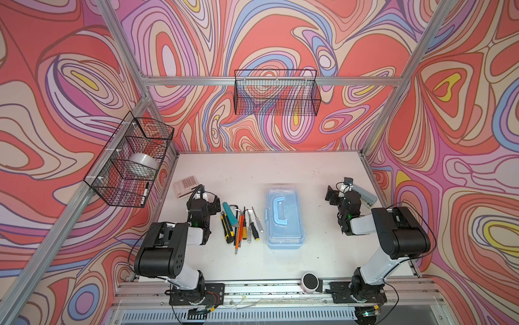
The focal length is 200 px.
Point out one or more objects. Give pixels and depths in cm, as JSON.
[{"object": "white tape roll", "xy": [144, 166], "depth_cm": 71.3}]
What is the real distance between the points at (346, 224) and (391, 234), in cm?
26.5
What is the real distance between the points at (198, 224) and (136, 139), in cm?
40.2
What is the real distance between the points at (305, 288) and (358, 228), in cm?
28.6
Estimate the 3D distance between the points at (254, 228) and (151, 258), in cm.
50.7
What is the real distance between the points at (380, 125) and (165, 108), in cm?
117.6
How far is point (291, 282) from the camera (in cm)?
78.5
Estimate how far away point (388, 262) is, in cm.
53.4
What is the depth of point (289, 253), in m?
0.842
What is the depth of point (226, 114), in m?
1.095
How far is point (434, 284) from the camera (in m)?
0.770
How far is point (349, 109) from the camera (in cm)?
106.6
